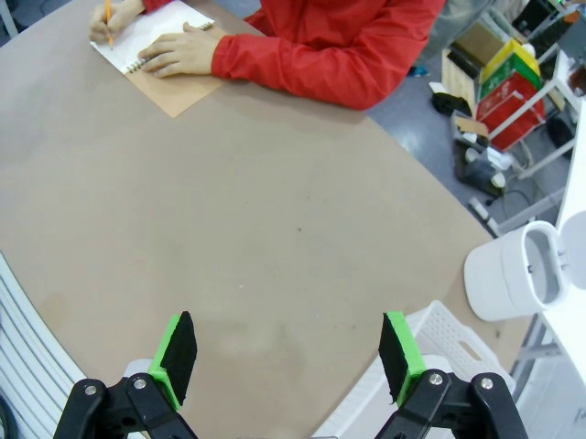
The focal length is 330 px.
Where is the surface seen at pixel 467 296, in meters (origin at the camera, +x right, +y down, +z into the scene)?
(0.284, 0.114, 0.484)

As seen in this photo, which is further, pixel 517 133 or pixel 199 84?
pixel 517 133

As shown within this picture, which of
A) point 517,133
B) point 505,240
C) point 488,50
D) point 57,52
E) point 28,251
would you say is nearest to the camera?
point 28,251

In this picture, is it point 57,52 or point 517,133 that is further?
point 517,133

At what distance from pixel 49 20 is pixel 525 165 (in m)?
2.725

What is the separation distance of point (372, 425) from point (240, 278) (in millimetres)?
272

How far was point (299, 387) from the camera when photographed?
38.9 centimetres

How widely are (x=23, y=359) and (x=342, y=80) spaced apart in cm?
62.8

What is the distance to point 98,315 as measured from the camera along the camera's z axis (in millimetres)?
360

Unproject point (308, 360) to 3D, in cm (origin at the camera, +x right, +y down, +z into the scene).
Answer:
(1.9, 17.2, 40.3)

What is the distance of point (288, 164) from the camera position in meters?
0.489

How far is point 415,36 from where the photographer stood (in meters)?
0.471

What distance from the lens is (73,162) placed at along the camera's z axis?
1.353 feet

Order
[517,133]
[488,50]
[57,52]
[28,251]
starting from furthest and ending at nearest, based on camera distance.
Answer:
[488,50], [517,133], [57,52], [28,251]

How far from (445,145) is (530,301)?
1.663 meters

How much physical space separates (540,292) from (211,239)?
1.724 feet

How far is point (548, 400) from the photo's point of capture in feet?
3.709

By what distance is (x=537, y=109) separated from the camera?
1.573 m

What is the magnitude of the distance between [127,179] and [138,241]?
0.094m

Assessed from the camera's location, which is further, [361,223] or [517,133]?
[517,133]

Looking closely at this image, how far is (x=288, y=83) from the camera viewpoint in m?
0.498

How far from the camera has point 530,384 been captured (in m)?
1.331

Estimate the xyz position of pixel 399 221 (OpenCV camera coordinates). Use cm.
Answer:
(16.6, -0.8, 50.1)
